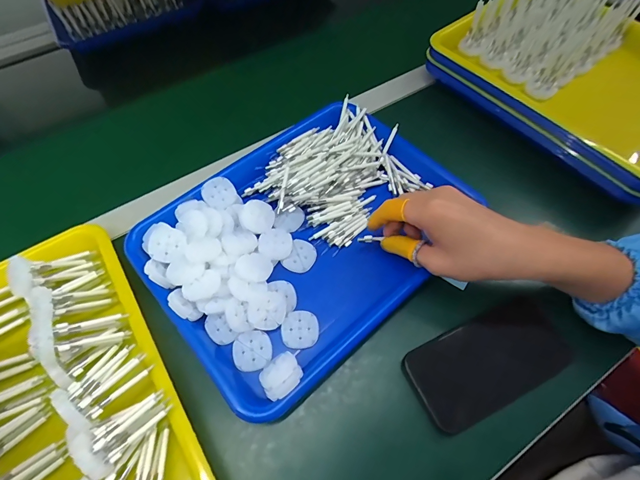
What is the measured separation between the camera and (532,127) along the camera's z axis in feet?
1.340

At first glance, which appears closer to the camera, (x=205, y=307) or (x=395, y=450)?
(x=395, y=450)

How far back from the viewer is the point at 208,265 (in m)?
0.357

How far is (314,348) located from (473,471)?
0.532ft

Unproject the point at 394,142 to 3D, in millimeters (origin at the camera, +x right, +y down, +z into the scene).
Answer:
(92, -120, 441)

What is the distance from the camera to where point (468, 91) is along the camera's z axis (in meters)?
0.451

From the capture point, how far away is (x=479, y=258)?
0.291 meters

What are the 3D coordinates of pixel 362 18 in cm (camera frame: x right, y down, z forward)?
(13.9, -72.3, 116.9)

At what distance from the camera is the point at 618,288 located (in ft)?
0.915

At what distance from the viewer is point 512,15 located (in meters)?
0.526

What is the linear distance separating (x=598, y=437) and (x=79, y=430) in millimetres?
499

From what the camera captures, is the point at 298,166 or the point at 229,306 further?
the point at 298,166

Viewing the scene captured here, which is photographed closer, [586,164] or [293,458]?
[293,458]

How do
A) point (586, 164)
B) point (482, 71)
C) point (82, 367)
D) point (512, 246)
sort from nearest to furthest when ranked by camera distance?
point (512, 246)
point (82, 367)
point (586, 164)
point (482, 71)

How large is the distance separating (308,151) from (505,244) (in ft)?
0.799

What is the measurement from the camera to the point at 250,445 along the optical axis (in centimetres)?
30.2

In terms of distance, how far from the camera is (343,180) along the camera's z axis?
1.370 feet

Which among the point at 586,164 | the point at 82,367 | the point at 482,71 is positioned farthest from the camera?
the point at 482,71

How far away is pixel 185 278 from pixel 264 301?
0.262 feet

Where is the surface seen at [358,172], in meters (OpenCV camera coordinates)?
(0.045, -0.079, 0.418)

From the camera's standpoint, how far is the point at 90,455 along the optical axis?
25.6 centimetres

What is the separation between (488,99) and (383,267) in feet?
0.831
